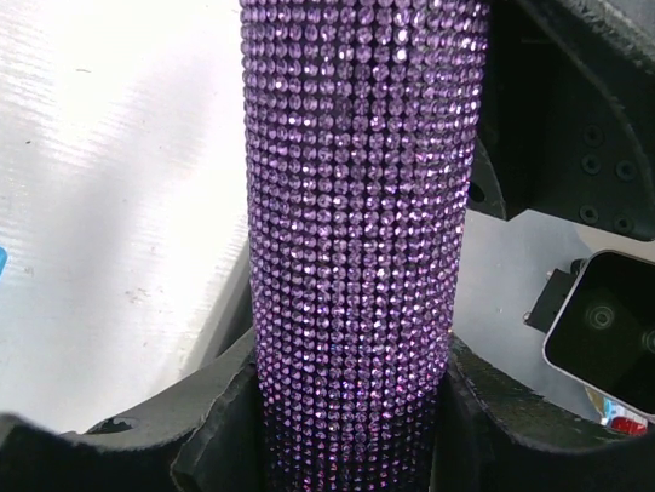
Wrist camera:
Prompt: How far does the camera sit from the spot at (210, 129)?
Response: It's roughly 13.9 inches from the lens.

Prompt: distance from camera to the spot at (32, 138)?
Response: 11.6 inches.

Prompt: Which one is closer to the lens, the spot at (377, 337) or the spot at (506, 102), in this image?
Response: The spot at (377, 337) is nearer the lens.

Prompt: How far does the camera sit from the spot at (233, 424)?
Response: Somewhere near 3.1 inches.

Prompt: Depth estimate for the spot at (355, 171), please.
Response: It's 3.3 inches away.

